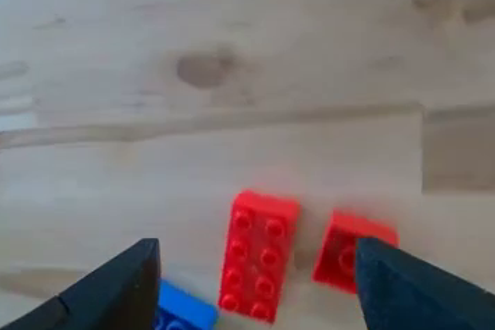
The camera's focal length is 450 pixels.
Which is safer from a crop that removes the top part of the photo, the blue block at x=184, y=313 or the red block at x=264, y=213?
[A] the red block
[B] the blue block

B

A list of the two items meant to run from left to right was accidentally written right to left. Which item heads that mistaken list, the red block at x=264, y=213 or the blue block at x=184, y=313?
[A] the blue block
[B] the red block

B

If a plate must go to the left of both the red block at x=264, y=213 and the blue block at x=184, y=313 in the image, which one must it go beside, the blue block at x=184, y=313 or the red block at x=264, y=213?
[A] the red block
[B] the blue block

B

